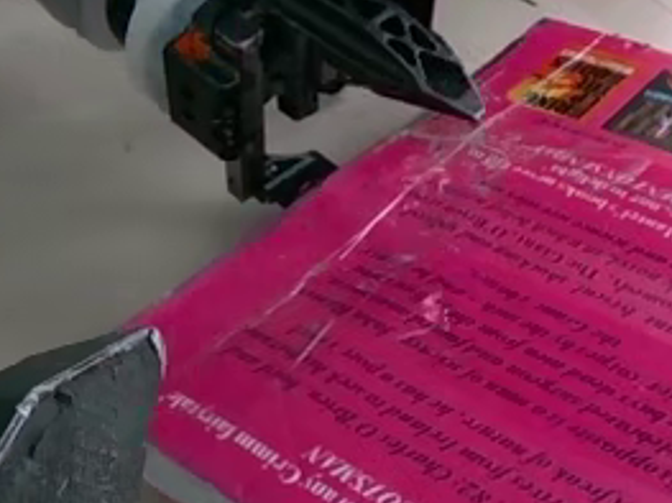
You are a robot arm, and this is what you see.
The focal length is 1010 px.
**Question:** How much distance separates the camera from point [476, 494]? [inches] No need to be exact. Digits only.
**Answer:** 8

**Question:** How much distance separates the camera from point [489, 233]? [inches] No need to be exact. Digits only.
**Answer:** 11

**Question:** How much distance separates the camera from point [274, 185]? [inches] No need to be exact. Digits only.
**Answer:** 13

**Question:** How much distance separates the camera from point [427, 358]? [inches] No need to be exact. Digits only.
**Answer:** 10

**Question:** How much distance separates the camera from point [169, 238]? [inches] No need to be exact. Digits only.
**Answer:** 13

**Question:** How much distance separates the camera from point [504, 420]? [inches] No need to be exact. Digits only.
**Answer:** 9

